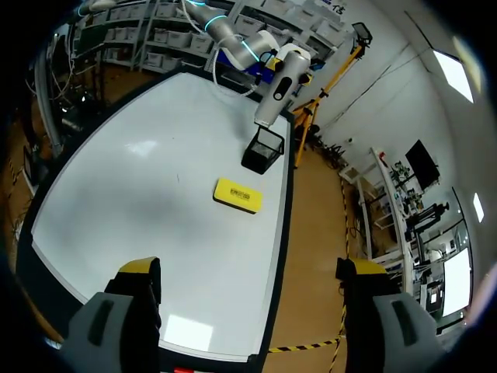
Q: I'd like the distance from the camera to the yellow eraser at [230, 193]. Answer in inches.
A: The camera is 13.8 inches from the yellow eraser at [230, 193].
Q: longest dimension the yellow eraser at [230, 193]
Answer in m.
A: Around 0.108 meters, longest side.
